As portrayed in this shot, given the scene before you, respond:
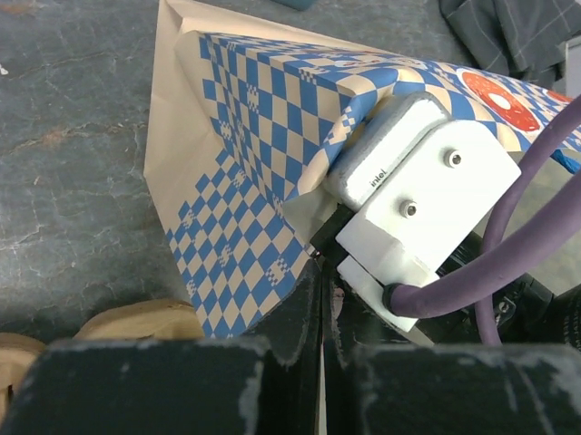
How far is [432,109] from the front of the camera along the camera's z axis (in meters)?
0.110

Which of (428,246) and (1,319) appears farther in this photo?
(1,319)

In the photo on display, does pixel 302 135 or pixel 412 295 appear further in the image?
pixel 302 135

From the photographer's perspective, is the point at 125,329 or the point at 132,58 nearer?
the point at 125,329

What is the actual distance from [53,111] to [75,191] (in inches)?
2.62

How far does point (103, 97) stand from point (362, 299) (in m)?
0.327

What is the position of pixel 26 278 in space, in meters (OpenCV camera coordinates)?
(-0.205, 0.048, 0.325)

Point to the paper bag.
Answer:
(237, 119)

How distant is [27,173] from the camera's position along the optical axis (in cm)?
32.6

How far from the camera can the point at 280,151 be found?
0.157 meters

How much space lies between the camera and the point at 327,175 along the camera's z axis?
12.5 cm

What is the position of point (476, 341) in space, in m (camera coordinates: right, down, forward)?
(0.082, 0.055, 0.167)

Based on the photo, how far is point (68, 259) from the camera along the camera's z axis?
0.339 meters

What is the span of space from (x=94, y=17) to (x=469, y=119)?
0.340m

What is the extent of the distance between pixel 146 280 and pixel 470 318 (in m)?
0.290

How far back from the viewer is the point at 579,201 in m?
0.067

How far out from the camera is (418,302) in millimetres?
98

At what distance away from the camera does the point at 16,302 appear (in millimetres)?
322
